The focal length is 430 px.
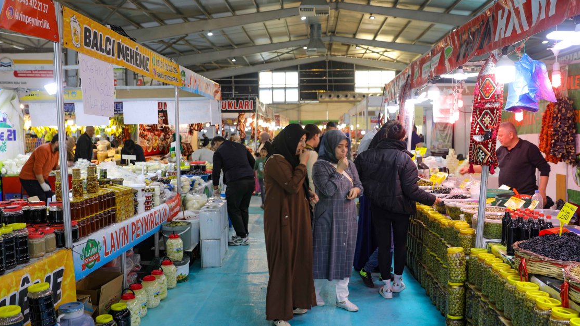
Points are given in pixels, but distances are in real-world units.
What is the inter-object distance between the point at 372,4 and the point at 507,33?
13.4 m

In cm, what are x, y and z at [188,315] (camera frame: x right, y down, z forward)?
(-92, 140, 393)

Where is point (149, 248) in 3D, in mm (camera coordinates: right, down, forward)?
(-1768, 1078, 5408)

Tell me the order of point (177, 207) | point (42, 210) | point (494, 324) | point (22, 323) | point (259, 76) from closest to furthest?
point (22, 323) < point (494, 324) < point (42, 210) < point (177, 207) < point (259, 76)

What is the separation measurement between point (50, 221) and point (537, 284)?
317cm

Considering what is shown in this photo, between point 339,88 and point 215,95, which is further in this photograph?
point 339,88

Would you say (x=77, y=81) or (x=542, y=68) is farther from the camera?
(x=77, y=81)

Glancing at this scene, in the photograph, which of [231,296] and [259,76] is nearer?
[231,296]

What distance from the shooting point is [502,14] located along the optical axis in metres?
2.90

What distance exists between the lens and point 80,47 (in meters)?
3.02

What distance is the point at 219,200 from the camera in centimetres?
613

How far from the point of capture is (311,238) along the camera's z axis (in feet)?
11.9

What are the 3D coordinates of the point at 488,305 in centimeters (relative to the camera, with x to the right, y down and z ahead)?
(124, 89, 266)

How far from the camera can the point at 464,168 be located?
6.28 m

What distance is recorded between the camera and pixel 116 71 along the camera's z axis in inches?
631

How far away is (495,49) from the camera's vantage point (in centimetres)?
301

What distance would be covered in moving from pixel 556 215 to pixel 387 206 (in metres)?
1.43

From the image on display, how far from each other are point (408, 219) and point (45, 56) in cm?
1132

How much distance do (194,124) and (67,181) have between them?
38.2ft

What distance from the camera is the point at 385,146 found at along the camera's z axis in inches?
166

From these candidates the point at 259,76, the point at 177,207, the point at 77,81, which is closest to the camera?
the point at 177,207

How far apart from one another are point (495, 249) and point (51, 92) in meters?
7.67

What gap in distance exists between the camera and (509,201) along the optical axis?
12.1ft
